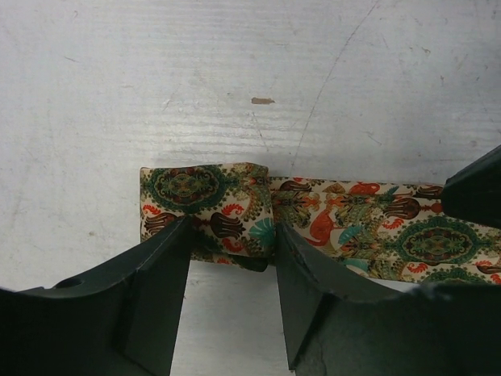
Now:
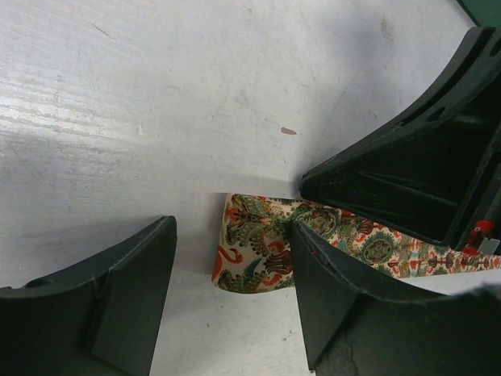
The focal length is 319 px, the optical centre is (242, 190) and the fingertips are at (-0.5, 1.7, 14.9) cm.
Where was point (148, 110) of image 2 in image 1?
[109, 110]
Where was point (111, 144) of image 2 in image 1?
[85, 142]
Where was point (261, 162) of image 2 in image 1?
[229, 139]
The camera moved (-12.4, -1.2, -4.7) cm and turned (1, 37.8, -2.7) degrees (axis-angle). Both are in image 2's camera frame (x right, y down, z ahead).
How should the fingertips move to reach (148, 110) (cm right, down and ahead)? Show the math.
In image 1: (109, 110)
Lens distortion: small
With the camera's turn undone = (109, 110) rotated by (-1, -37.8, 2.7) degrees = (-306, 31)
Shift in x = -306 - 148 = -454 px
Pixels from centre = -306 - 242 = -548 px
Depth = (focal length · move right - pixels from centre · move ahead) / shift = (319 · (-12.4) - (-548) · (-4.7)) / (-454) = (-3955.6 - 2575.6) / (-454) = -6531.2 / (-454) = 14.4 cm
Right of the camera = (x - centre x) · depth / focal length = (148 - 242) · 14.4 / 319 = -4.2 cm
Down from the camera = (y - centre y) · depth / focal length = (110 - 190) · 14.4 / 319 = -3.6 cm
From the fingertips = (right, down, depth) - fingertips = (-4.2, -3.6, 14.4) - (-0.5, 1.7, 14.9) = (-3.7, -5.3, -0.5) cm
Would closing now pinch that exact spot? no
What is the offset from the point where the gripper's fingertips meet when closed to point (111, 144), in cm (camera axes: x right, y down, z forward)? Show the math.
In image 1: (85, 142)
Lens distortion: small
With the camera's turn undone = (85, 142) rotated by (-1, -37.8, 2.7) degrees = (-402, 78)
Shift in x = -402 - 111 = -513 px
Pixels from centre = -402 - 242 = -644 px
Depth = (focal length · move right - pixels from centre · move ahead) / shift = (319 · (-12.4) - (-644) · (-4.7)) / (-513) = (-3955.6 - 3026.8) / (-513) = -6982.4 / (-513) = 13.6 cm
Right of the camera = (x - centre x) · depth / focal length = (111 - 242) · 13.6 / 319 = -5.6 cm
Down from the camera = (y - centre y) · depth / focal length = (144 - 190) · 13.6 / 319 = -2.0 cm
From the fingertips = (right, down, depth) - fingertips = (-5.6, -2.0, 13.6) - (-0.5, 1.7, 14.9) = (-5.1, -3.7, -1.3) cm
Would closing now pinch that exact spot? no
